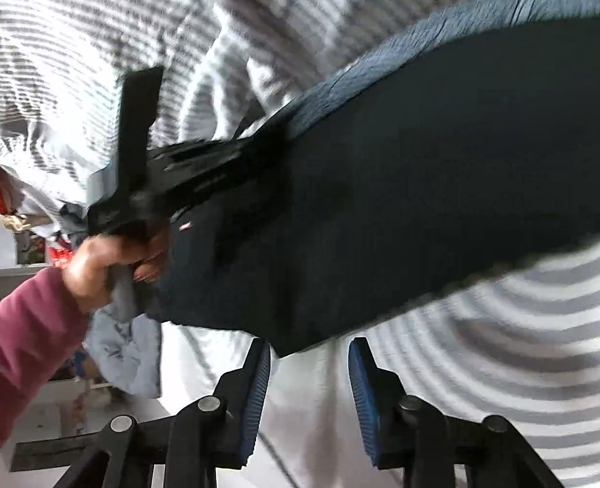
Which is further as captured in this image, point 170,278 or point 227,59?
point 170,278

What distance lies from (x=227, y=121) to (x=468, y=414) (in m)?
0.347

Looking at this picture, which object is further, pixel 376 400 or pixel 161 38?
pixel 161 38

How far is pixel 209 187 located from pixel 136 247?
72mm

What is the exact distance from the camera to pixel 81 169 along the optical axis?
0.451 metres

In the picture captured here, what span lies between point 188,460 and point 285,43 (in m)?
0.284

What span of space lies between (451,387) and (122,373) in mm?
769

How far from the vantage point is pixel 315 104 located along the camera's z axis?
0.209m

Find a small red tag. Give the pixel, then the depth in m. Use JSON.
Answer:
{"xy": [185, 226], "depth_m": 0.349}

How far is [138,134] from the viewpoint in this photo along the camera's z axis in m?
0.151

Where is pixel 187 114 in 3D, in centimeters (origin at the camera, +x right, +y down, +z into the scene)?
(-13.2, -15.5, 31.2)

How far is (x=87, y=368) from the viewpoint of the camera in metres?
2.706

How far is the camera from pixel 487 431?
0.058 metres

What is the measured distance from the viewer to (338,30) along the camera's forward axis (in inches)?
7.89

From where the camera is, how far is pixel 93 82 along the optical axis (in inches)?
10.30

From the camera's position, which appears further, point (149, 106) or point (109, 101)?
point (109, 101)

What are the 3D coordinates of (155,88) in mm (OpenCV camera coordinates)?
(-85, -93, 144)

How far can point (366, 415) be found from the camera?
3.08 inches
